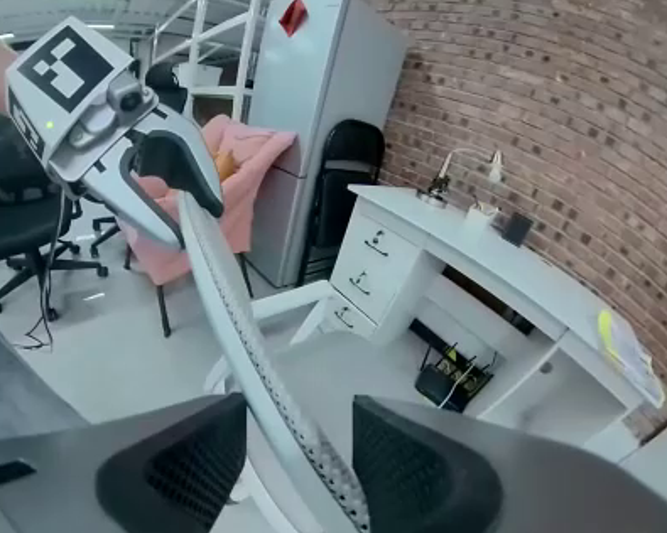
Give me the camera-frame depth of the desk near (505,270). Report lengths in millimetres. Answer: 718
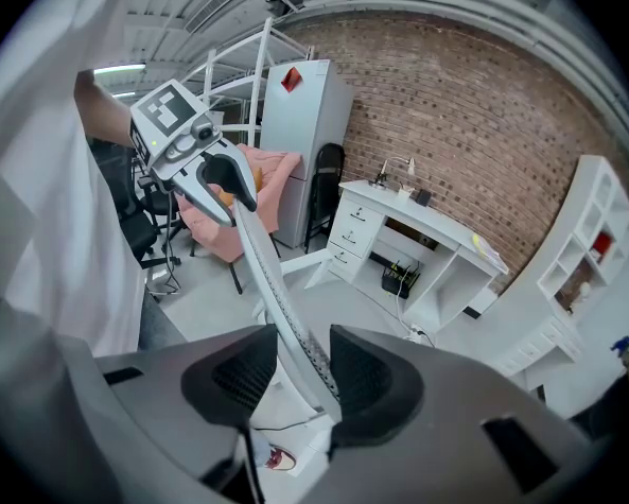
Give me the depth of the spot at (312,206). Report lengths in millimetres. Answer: 1323
